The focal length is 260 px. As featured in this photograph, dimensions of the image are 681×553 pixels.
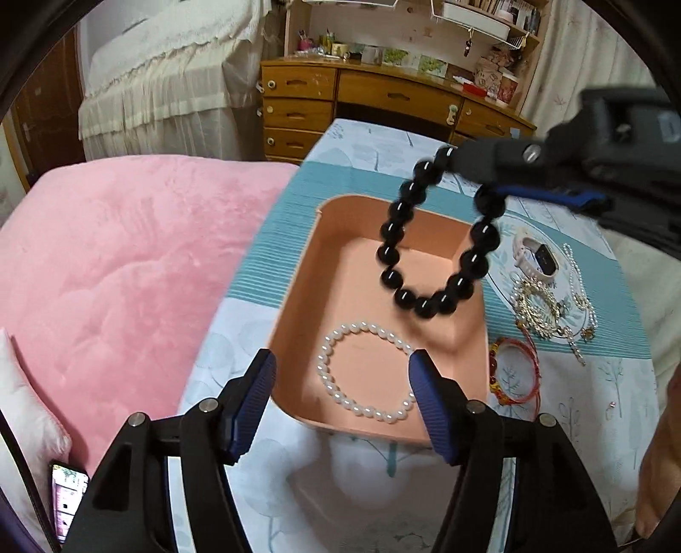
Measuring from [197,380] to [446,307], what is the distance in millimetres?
167

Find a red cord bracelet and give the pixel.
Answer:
[515,374]

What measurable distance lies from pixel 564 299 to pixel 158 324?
536mm

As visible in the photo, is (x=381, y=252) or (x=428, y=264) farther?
(x=428, y=264)

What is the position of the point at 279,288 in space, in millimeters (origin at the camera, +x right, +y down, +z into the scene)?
(-48, -1, 209)

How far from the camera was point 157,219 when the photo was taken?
422mm

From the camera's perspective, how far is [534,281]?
0.761 feet

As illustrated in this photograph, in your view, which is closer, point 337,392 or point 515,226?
point 337,392

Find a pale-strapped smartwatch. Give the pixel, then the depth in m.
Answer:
(536, 260), 0.267 m

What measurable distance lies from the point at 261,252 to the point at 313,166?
0.543 ft

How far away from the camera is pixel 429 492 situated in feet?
0.41

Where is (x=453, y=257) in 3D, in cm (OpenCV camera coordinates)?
(11.0, -3.1, 23.5)

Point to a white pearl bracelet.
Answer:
(366, 370)

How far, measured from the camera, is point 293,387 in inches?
6.34

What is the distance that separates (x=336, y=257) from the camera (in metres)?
0.23

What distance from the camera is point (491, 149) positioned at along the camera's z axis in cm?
7.6

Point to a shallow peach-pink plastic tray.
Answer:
(298, 298)

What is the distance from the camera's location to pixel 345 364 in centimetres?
17.4

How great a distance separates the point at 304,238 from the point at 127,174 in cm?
70.0

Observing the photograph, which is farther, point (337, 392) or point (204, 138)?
point (204, 138)

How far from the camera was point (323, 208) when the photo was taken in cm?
19.7
